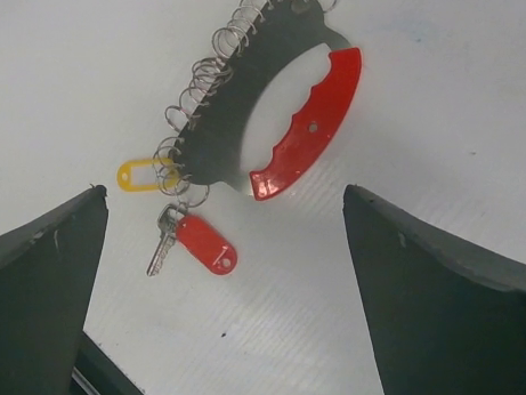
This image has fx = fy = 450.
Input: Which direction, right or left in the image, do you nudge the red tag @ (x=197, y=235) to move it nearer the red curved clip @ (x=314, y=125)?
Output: right
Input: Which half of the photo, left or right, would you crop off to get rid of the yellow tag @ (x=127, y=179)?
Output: left
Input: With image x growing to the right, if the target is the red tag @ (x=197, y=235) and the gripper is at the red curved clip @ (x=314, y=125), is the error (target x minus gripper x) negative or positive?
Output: negative
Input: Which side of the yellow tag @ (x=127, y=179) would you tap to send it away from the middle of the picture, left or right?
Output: right
